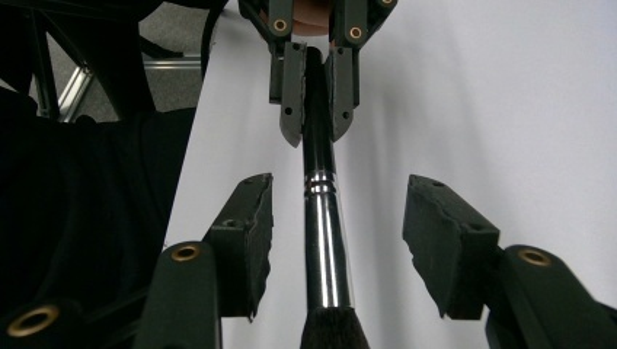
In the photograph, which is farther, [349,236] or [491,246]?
[349,236]

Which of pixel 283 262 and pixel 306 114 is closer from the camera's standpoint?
pixel 306 114

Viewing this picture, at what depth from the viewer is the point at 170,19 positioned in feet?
3.76

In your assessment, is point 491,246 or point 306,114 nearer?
point 491,246

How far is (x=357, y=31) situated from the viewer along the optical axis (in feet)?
0.47

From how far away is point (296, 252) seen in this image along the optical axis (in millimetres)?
205

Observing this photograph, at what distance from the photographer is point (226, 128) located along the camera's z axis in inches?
10.08

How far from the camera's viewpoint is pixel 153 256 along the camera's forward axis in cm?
28.6

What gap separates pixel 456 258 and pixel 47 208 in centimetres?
32.3

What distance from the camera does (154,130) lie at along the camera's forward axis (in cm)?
33.9

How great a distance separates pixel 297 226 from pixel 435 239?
5.81 inches

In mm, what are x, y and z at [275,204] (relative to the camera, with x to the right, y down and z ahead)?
(-23, 21, 221)

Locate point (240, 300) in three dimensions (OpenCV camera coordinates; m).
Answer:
(-0.015, 0.028, 0.071)

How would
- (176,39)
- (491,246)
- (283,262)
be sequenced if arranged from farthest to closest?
(176,39) → (283,262) → (491,246)

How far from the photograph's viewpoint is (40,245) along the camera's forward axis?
0.832ft

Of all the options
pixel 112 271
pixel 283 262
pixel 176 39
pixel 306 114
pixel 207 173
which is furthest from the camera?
pixel 176 39

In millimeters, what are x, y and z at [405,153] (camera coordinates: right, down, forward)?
(74, -16, 241)

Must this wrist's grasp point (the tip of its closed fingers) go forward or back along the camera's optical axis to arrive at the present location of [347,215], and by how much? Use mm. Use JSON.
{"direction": "forward", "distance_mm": 104}

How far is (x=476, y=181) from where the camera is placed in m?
0.23

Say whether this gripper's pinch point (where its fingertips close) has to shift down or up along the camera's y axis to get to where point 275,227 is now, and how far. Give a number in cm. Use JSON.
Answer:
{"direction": "down", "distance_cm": 2.9}

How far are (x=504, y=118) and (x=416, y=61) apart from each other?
0.294 ft

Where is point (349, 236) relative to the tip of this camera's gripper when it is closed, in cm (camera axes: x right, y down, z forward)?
(1.9, 3.4, 9.7)

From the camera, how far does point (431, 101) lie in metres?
0.27

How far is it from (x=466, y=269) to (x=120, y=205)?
307mm

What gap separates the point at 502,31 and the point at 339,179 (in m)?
0.23

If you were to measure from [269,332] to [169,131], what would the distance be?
244 millimetres

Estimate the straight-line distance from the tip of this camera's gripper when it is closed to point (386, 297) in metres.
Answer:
0.11
